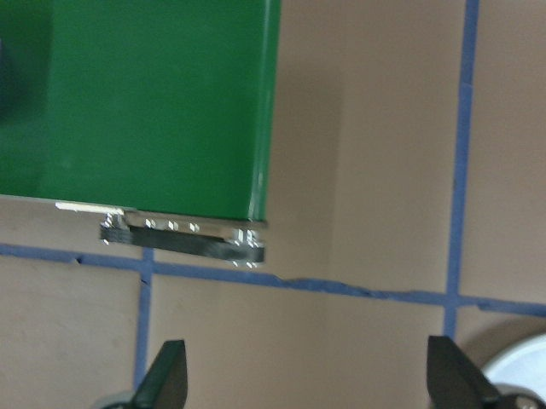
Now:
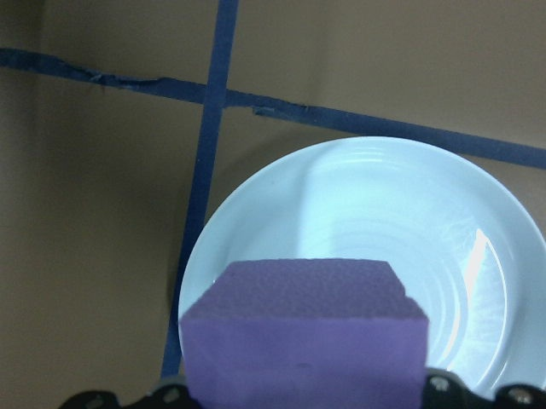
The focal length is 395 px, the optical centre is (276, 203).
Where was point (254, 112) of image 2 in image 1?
[479, 308]
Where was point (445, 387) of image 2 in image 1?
on the gripper
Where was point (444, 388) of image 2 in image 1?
on the gripper
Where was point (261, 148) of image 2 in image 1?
[486, 333]
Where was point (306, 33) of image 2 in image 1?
[509, 256]
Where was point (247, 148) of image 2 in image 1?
[476, 334]
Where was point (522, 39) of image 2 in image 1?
out of view
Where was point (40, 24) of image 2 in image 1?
[326, 262]
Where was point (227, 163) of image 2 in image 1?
[463, 345]
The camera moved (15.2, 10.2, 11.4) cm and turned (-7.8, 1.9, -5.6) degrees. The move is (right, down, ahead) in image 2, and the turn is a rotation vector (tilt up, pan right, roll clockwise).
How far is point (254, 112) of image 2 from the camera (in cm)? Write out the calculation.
Same point in image 1: (479, 308)
Lens distortion: small
With the camera's turn undone = (479, 308) rotated by (7.8, -1.9, 5.6) degrees = (449, 269)
Parallax in x = 449 - 254 = 195 px
Pixels from centre = 449 - 276 = 173 px
Depth = (focal length * move right - pixels from centre * move ahead) / parallax = (395 * 15.2 - 173 * 11.4) / 195 = (6004 - 1972.2) / 195 = 4031.8 / 195 = 20.7 cm
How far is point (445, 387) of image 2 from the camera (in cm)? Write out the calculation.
Same point in image 1: it moves with the camera, so can't triangulate
Depth ≈ 10.8 cm
